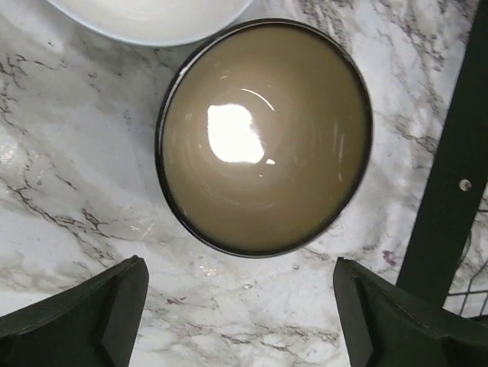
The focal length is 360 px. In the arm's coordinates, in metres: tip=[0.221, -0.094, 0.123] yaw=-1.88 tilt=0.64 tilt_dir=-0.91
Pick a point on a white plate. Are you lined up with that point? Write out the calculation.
White plate: pixel (155, 23)
Where the gripper would land if lowered straight down: (208, 227)
Error right in the picture ≈ -0.014 m
Error up in the picture ≈ 0.100 m
Picture right, in the arm's axes = (cos(yaw), sin(yaw)) = (cos(-1.88), sin(-1.88)) = (-0.304, -0.953)
Picture up, in the arm's axes = (-sin(yaw), cos(yaw)) = (0.953, -0.304)
Move = error right · picture right + error up · picture up = -0.014 · (-0.304, -0.953) + 0.100 · (0.953, -0.304) = (0.100, -0.017) m
Target = tip + move = (0.221, -0.094) + (0.100, -0.017) = (0.321, -0.111) m
Length of the move = √(0.100² + (-0.017)²) = 0.101 m
Lined up (within 0.02 m)? 0.101 ≥ 0.02, so no
